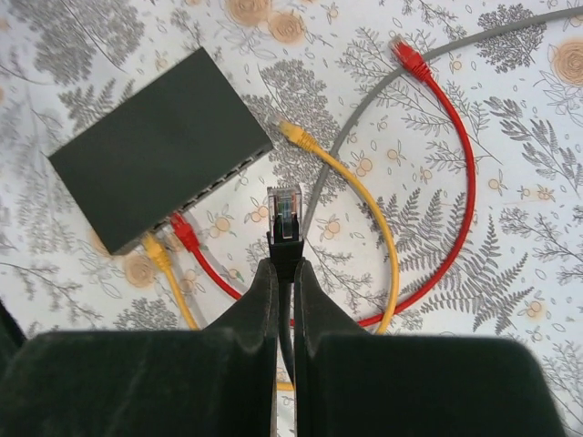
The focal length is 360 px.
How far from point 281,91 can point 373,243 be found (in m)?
0.154

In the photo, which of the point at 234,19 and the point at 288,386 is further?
the point at 234,19

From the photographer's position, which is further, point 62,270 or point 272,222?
point 62,270

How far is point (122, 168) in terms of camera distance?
0.947 feet

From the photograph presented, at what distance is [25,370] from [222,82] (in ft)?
0.948

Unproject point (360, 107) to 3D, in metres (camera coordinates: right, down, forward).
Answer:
(0.058, -0.098, 0.304)

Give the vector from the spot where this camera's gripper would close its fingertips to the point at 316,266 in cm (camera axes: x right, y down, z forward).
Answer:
(2.2, 1.8, 15.2)

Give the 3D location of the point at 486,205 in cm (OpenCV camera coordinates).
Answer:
(16.4, -1.4, 29.8)

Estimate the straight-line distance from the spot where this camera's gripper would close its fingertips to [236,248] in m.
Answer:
0.163

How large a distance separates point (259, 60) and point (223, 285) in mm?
198

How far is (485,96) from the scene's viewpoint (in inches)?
11.98

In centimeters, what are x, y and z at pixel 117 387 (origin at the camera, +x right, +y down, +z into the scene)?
(-1.5, 1.5, 3.1)

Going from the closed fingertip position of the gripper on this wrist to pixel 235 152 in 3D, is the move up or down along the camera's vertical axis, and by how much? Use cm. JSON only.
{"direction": "up", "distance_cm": 7.5}

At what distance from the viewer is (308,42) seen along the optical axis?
31.4 cm

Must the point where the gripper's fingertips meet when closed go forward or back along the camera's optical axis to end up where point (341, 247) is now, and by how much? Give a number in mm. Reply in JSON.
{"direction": "forward", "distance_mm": 152}

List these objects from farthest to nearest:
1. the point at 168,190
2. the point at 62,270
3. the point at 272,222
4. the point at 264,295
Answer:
the point at 62,270 → the point at 168,190 → the point at 272,222 → the point at 264,295

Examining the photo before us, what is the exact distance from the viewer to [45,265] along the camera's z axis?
1.025ft

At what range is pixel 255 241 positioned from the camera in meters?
0.305

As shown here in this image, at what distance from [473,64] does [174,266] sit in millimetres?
311

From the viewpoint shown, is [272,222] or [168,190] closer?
[272,222]

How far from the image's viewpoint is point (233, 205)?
0.308 meters

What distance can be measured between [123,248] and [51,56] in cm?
19.6

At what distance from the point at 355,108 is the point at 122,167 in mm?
201

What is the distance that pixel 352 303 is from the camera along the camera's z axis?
0.298 meters

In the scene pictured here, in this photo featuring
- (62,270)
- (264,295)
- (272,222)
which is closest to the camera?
(264,295)

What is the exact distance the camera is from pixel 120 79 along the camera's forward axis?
320 millimetres

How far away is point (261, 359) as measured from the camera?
0.047 meters
